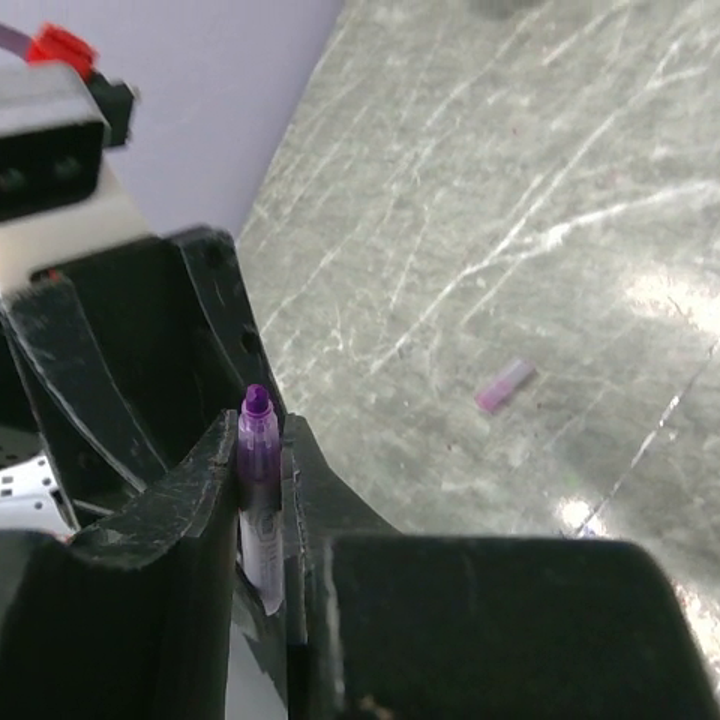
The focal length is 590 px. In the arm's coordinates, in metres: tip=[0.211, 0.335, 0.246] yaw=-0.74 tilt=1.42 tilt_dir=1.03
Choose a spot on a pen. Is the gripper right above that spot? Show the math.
Pen: pixel (260, 443)
Going straight down, the gripper lands at: (674, 525)
Gap right in the picture ~ 0.016 m (measured in the arm's xy plane; from this camera angle, the point appears left of the landing spot)
Gap up in the picture ~ -0.010 m (measured in the arm's xy plane; from this camera angle, the point appears above the landing spot)
Picture right, in the arm's axes = (cos(yaw), sin(yaw)) = (cos(-0.74), sin(-0.74)) = (0.738, -0.674)
Picture up, in the arm's axes = (-sin(yaw), cos(yaw)) = (0.674, 0.738)
Move = gap right * picture right + gap up * picture up = 0.016 * (0.738, -0.674) + (-0.010) * (0.674, 0.738) = (0.005, -0.018) m
New position = tip + move = (0.211, 0.335) + (0.005, -0.018) = (0.216, 0.317) m
Distance to move = sqrt(0.005**2 + (-0.018)**2) = 0.019 m
Lined up (within 0.02 m)? 0.019 < 0.02, so yes
